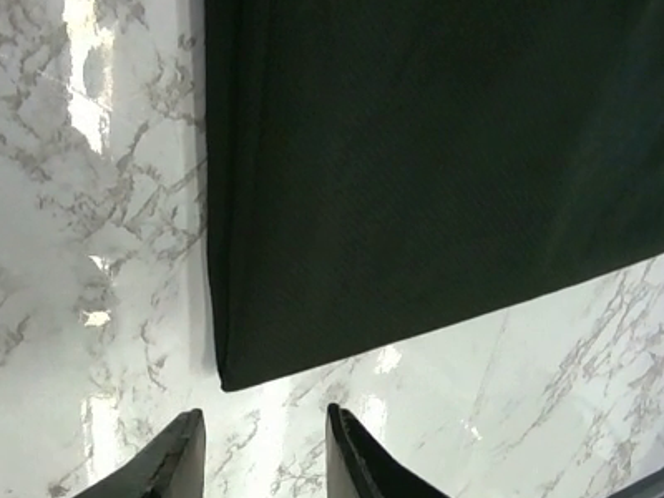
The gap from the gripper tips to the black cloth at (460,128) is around 9.7 cm.
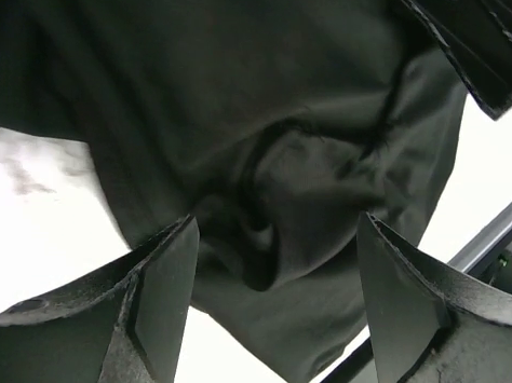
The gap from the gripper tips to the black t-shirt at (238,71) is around 6.0 cm.
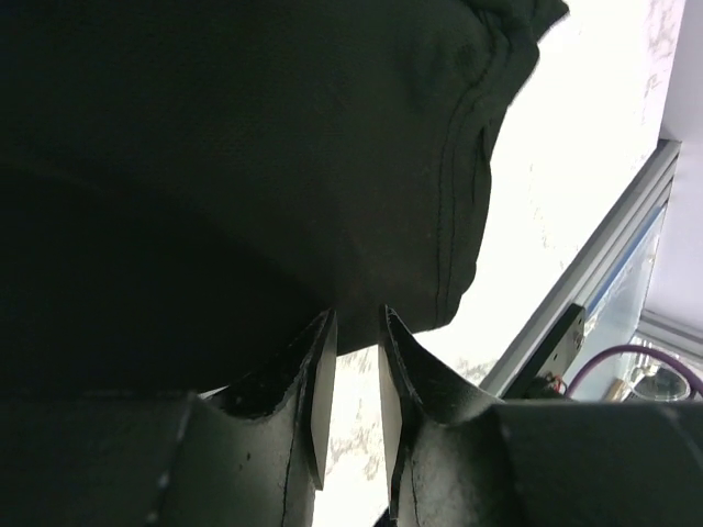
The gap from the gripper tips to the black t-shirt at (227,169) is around 6.8 cm.
